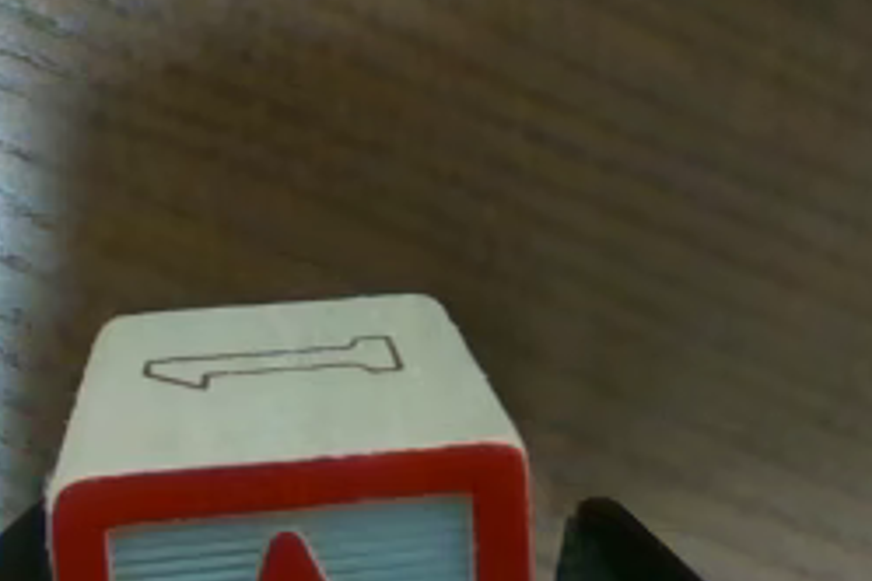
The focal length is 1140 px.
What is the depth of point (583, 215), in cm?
9.8
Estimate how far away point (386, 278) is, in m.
0.097
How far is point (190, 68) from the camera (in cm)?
9.2
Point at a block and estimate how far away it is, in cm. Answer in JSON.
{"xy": [292, 470], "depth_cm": 6.8}
